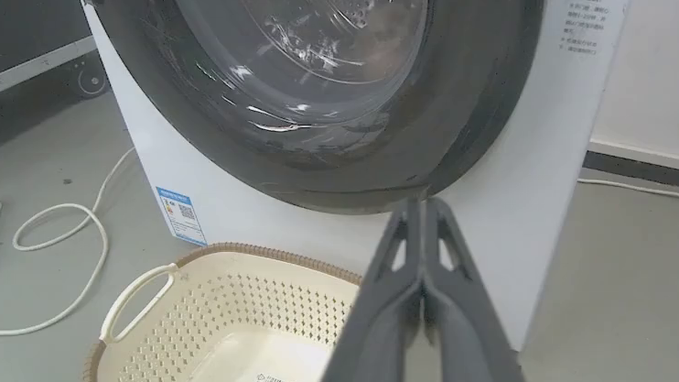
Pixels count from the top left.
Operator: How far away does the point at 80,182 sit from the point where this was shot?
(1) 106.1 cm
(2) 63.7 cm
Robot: 1
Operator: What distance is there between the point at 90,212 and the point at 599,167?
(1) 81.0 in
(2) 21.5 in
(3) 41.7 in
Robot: 3
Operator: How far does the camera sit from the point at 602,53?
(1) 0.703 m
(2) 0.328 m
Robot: 2
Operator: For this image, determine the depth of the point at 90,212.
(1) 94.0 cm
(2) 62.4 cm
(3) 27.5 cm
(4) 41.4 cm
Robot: 1
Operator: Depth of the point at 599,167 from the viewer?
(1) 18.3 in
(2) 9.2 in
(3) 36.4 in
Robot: 3
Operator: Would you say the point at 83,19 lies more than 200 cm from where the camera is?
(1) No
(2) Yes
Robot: 1
